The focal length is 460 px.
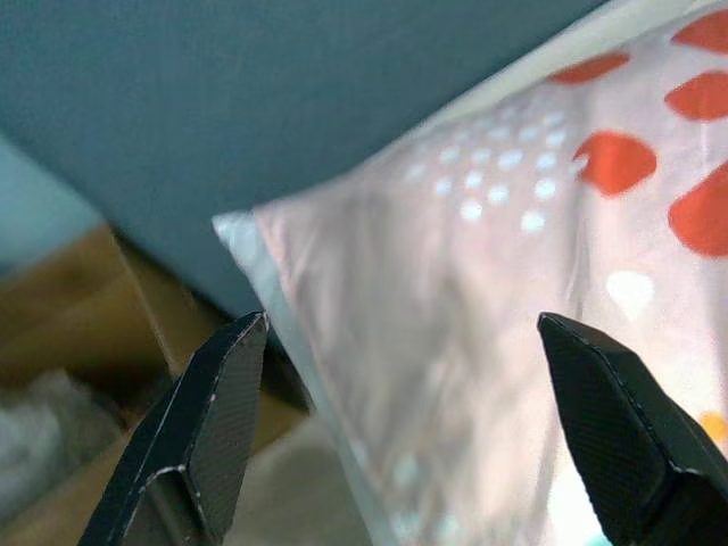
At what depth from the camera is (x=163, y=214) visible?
42.0 cm

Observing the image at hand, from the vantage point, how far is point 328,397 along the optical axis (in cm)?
24.5

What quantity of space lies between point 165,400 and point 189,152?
348 mm

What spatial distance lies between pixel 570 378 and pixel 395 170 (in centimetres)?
22.9

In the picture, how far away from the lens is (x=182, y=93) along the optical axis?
0.348 m

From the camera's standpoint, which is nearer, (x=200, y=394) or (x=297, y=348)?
(x=200, y=394)

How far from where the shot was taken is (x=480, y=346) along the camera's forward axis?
0.227 metres

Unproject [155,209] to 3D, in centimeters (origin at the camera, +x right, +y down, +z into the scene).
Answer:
(-18.6, -5.1, 41.2)

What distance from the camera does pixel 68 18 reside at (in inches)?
11.01

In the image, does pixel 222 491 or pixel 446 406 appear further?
pixel 446 406

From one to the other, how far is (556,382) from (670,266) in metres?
0.160

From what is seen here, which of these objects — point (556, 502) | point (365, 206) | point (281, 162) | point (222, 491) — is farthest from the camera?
point (281, 162)

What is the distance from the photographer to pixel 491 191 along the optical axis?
0.274m

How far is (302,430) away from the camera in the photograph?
0.842 m

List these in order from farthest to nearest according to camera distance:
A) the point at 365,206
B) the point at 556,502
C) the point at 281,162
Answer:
the point at 281,162, the point at 365,206, the point at 556,502

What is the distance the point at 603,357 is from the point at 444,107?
47.5 centimetres

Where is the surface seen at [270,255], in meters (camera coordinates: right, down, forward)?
(-0.061, -0.008, 0.304)

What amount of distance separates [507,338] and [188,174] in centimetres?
30.6

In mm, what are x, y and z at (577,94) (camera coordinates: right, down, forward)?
(147, -118, 316)

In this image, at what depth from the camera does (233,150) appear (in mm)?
407

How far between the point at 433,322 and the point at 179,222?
0.296 metres

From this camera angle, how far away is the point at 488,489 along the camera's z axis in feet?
0.663

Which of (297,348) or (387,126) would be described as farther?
(387,126)
